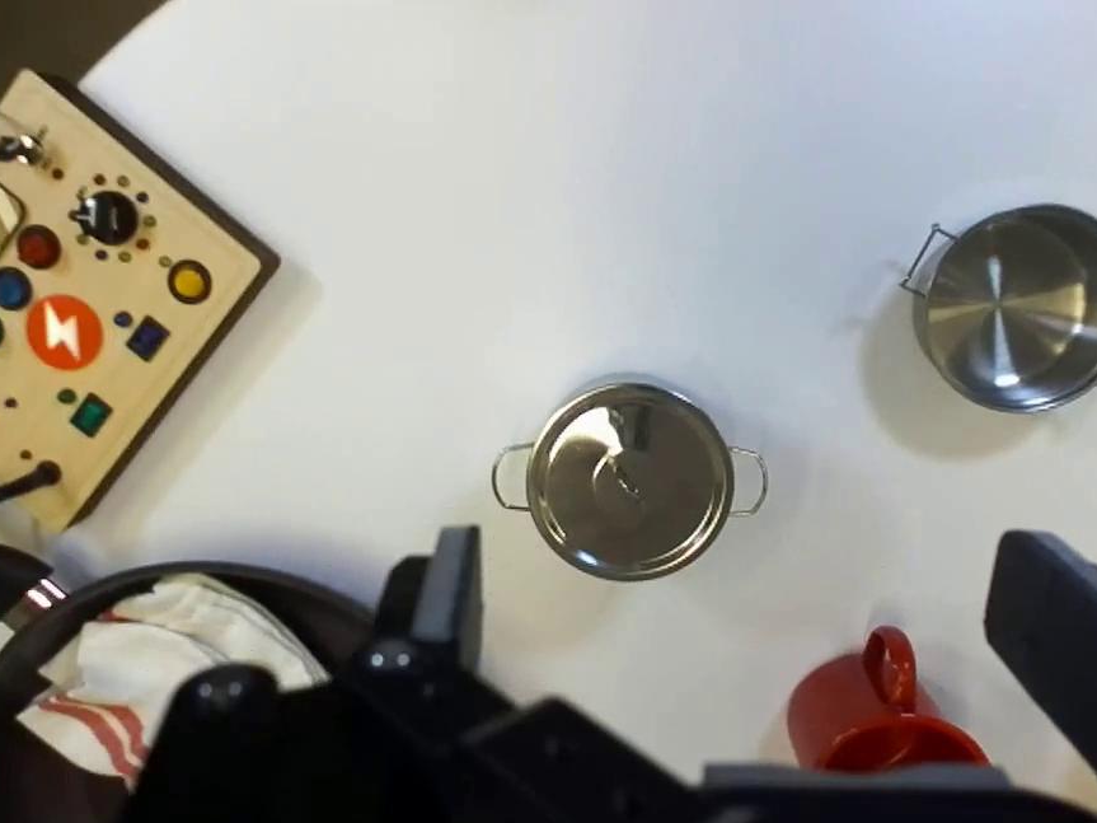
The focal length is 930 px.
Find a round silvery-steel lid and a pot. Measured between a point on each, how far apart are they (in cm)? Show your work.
Round silvery-steel lid: pixel (632, 456), depth ≈ 44.4 cm
Pot: pixel (1027, 303), depth ≈ 46.8 cm
Difference in the image plane ≈ 21.4 cm
Depth difference = 46.8 - 44.4 = 2.4 cm
Total distance = sqrt(difference in the image plane^2 + depth difference^2) = sqrt(21.4^2 + 2.4^2) = 21.5 cm
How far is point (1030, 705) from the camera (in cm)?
53.4
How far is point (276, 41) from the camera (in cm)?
48.0
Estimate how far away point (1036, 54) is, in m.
0.455
